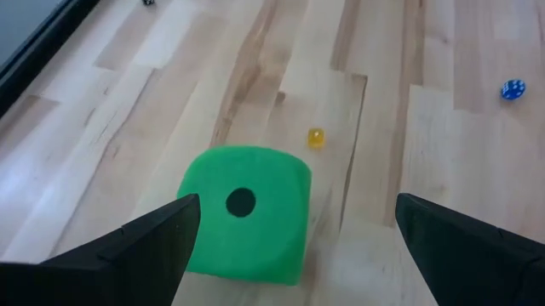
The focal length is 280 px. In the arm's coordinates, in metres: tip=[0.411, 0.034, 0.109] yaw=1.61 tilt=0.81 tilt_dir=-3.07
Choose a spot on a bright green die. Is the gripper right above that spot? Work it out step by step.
Bright green die: pixel (249, 181)
Going straight down, the gripper lands at: (296, 227)
Offset right in the image ≈ -0.027 m
Offset up in the image ≈ 0.027 m
Image right, in the arm's axes = (cos(yaw), sin(yaw)) = (cos(1.61), sin(1.61)) = (-0.039, 0.999)
Image up, in the arm's axes = (-sin(yaw), cos(yaw)) = (-0.999, -0.039)
Move = offset right · image right + offset up · image up = -0.027 · (-0.039, 0.999) + 0.027 · (-0.999, -0.039) = (-0.026, -0.028) m
New position = tip + move = (0.411, 0.034) + (-0.026, -0.028) = (0.385, 0.006) m
Distance to move = √((-0.026)² + (-0.028)²) = 0.038 m
Lined up (within 0.02 m)? 0.038 ≥ 0.02, so no
